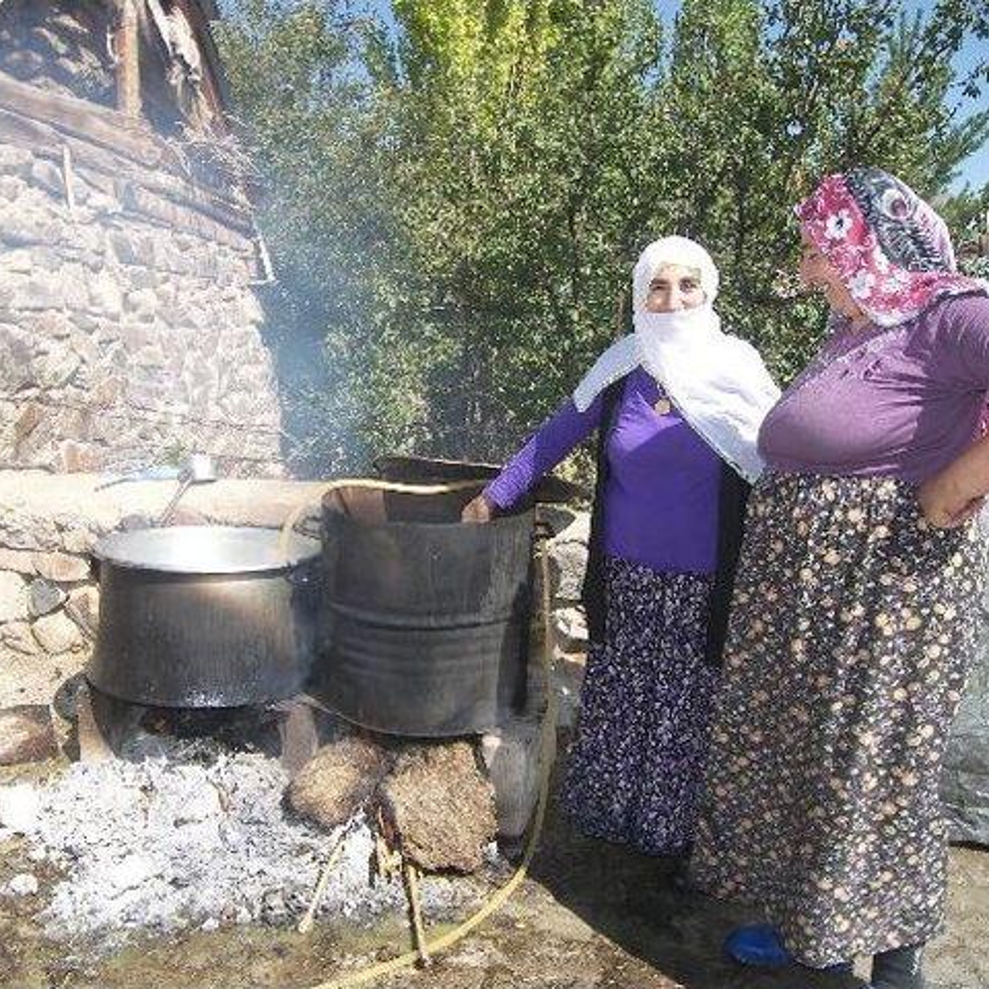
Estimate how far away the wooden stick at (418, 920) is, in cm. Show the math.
Edges: (408, 861), (423, 968)
True size ~ 32.9 cm
Size in the image = sqrt((423 - 408)**2 + (968 - 861)**2) = 108 px
Focal length ~ 920 px
Depth = focal length * true size / size in the image = 920 * 32.9 / 108 = 280.3 cm
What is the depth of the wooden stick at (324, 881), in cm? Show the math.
Edges: (348, 820), (301, 933)
True size ~ 38.3 cm
Size in the image = sqrt((348 - 301)**2 + (933 - 820)**2) = 122 px
Depth = focal length * true size / size in the image = 920 * 38.3 / 122 = 288.8 cm
